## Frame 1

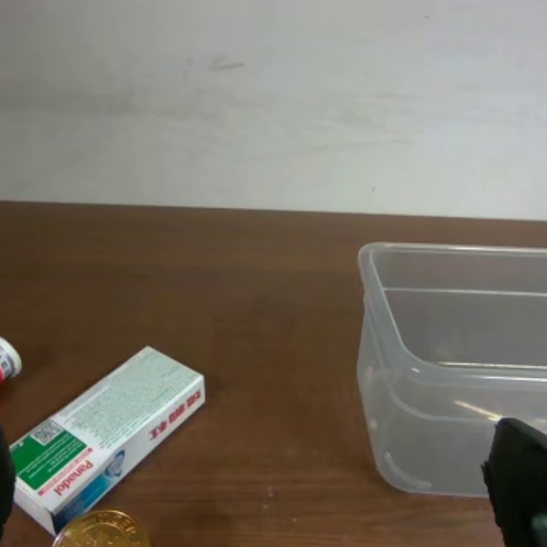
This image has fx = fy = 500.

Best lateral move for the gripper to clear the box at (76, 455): right.
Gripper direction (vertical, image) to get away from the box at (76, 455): up.
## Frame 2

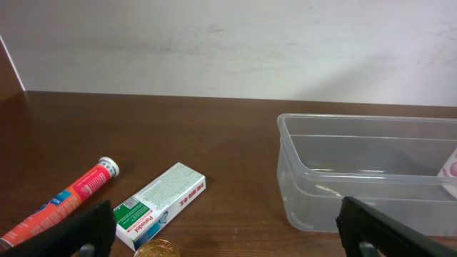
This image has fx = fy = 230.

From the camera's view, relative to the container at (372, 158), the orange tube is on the left.
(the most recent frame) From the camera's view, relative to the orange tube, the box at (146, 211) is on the right.
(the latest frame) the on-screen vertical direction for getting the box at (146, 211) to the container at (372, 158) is up
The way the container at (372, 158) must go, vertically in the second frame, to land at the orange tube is down.
